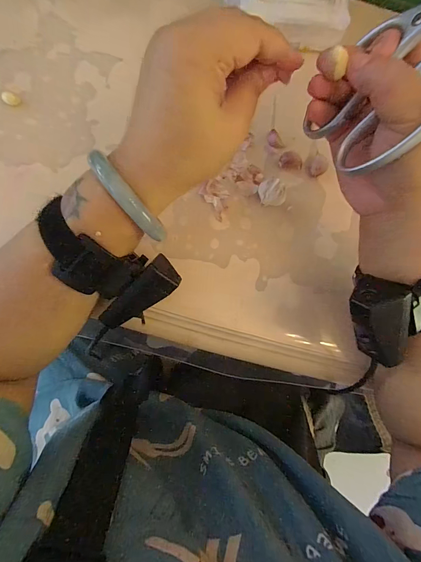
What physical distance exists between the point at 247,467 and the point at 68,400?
0.988 feet

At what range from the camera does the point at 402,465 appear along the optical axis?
11.13 inches

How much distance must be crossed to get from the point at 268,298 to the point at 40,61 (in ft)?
1.098

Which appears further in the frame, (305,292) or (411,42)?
(305,292)

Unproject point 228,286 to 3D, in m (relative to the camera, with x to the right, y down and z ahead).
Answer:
(0.017, 0.005, 0.293)

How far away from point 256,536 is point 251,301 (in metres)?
0.189

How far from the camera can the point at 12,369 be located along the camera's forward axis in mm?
241

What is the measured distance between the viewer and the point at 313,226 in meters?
0.315

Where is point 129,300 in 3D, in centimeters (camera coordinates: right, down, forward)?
(-6.4, 1.5, 24.2)

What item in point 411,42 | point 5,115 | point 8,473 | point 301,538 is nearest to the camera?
point 411,42

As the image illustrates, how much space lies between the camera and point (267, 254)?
0.996 ft

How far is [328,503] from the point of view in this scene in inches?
10.30

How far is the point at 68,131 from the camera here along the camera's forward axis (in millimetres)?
300

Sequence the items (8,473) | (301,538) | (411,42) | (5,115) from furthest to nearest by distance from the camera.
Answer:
(5,115), (301,538), (8,473), (411,42)

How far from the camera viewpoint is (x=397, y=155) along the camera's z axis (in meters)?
0.184

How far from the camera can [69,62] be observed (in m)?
0.312

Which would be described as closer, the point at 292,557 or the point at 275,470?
the point at 292,557

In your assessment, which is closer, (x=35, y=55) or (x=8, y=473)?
(x=8, y=473)

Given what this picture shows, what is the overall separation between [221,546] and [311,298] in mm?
217

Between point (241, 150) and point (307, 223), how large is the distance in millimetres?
101

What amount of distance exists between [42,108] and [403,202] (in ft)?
1.099

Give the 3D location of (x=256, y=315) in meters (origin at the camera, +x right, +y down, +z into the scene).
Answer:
(0.044, 0.032, 0.295)

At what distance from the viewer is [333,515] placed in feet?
0.824
